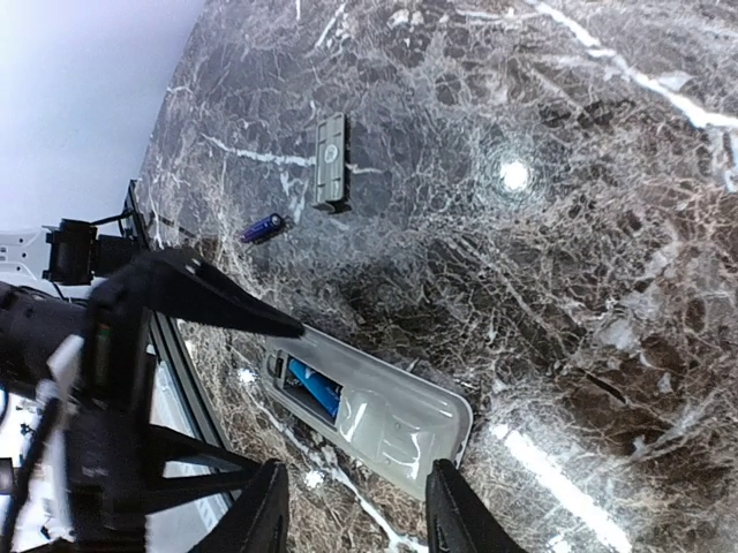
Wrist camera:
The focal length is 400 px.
camera to the point at <174, 43> distance pls
Round it. Say it as you would aloud. Fifty-two centimetres
So how far away from us is the point at <453, 233> in this picture? Round it. Say it as you would aloud. Seventeen centimetres
Between the point at <113, 66> and the point at <358, 233>, which is nearer the lens? The point at <358, 233>
